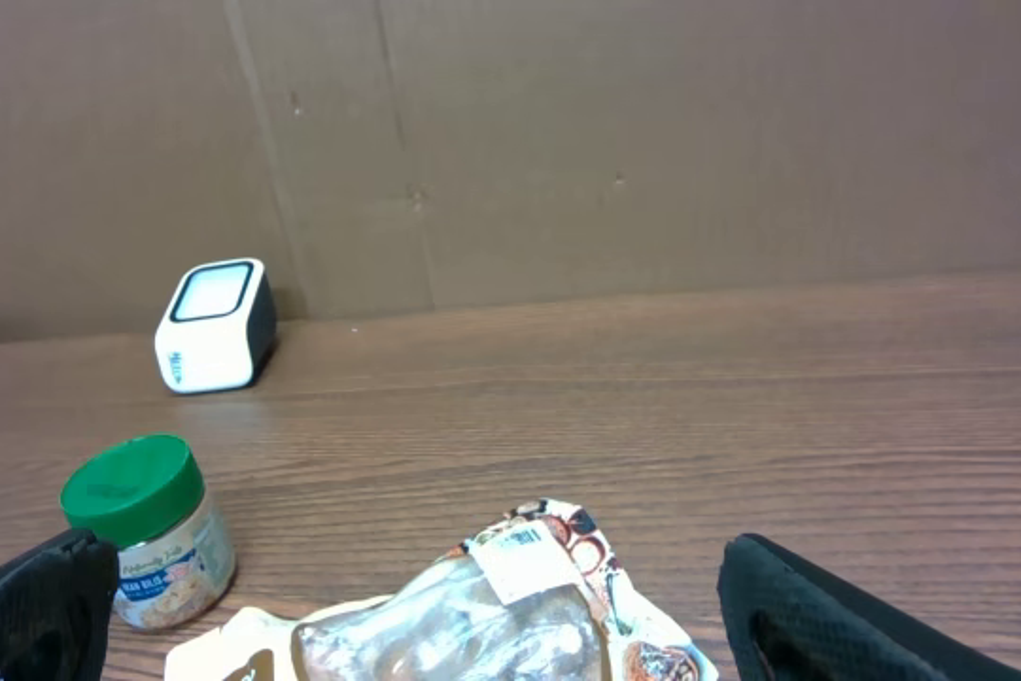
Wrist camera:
How wide is the white box-shaped scanner at <214, 339> from the gripper's point of view? Answer in a sentence. -> The white box-shaped scanner at <214, 339> has a width of 4.3 in.
So which is further, the white box-shaped scanner at <214, 339> or the snack bag at <524, 608>? Answer in a sentence. -> Of the white box-shaped scanner at <214, 339> and the snack bag at <524, 608>, the one farther from the camera is the white box-shaped scanner.
distance camera the jar at <135, 498>
Tell me briefly. -> The camera depth at the jar at <135, 498> is 11.6 in.
